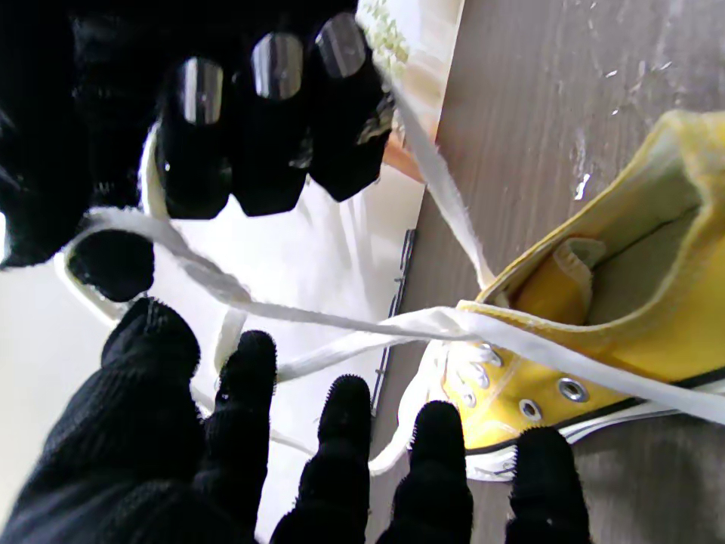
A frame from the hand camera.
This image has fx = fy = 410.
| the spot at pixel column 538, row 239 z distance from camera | 25cm |
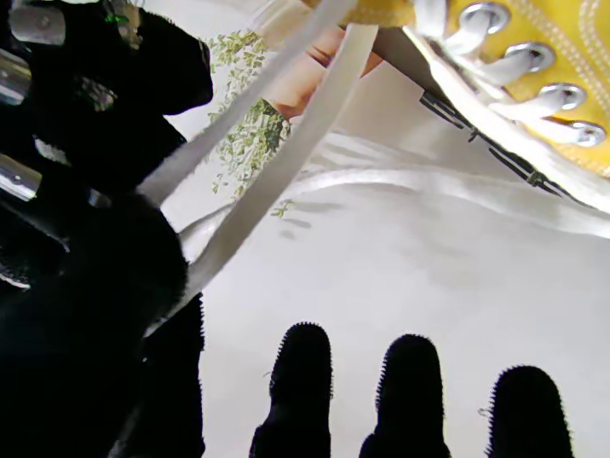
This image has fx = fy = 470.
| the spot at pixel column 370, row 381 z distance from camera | 42cm |
